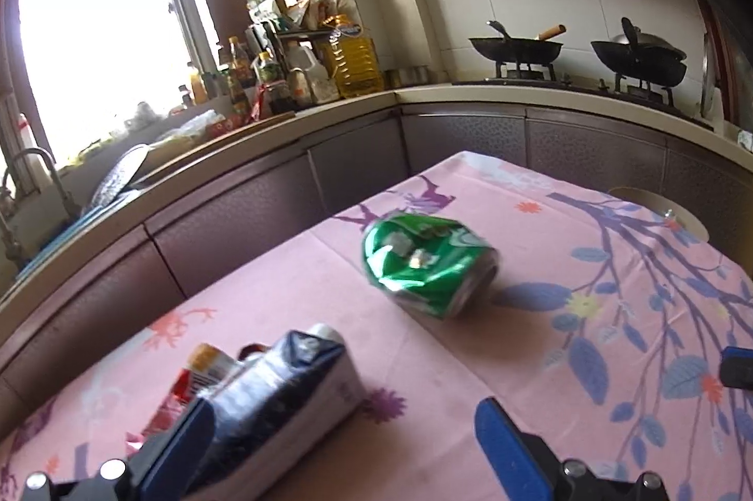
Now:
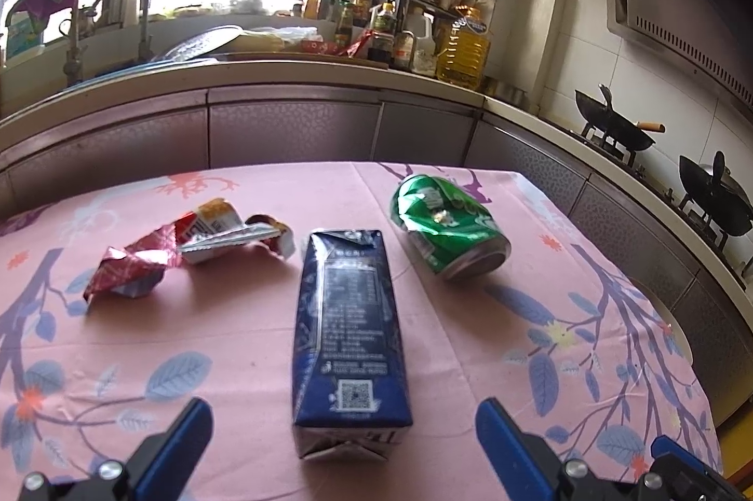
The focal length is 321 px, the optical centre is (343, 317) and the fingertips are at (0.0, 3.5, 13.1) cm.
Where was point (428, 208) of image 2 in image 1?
[401, 257]
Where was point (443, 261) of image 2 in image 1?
[442, 304]
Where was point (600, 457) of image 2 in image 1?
[670, 405]
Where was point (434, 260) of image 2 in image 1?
[432, 309]
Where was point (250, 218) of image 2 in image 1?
[240, 353]
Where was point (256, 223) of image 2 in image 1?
[249, 355]
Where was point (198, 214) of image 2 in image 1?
[190, 369]
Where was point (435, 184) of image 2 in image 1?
[396, 226]
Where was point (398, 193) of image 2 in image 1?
[365, 254]
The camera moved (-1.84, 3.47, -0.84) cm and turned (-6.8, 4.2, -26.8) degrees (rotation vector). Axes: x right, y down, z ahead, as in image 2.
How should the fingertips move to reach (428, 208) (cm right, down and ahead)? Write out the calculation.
Same point in image 1: (401, 257)
Lens distortion: too large to triangulate
Depth by eye ~ 23.2 cm
Right of the camera ~ 6.6 cm
Down from the camera ~ -8.4 cm
Offset = (right, down, depth) - fingertips = (6.6, -8.4, 23.2) - (0.0, 3.5, 13.1) = (6.6, -11.9, 10.1) cm
Between the fingers? no
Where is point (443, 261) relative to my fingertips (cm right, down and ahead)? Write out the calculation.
Same point in image 1: (442, 304)
Lens distortion: too large to triangulate
Depth by eye ~ 21.1 cm
Right of the camera ~ 6.9 cm
Down from the camera ~ -3.9 cm
Offset = (right, down, depth) - fingertips = (6.9, -3.9, 21.1) - (0.0, 3.5, 13.1) = (6.9, -7.4, 8.0) cm
Between the fingers? no
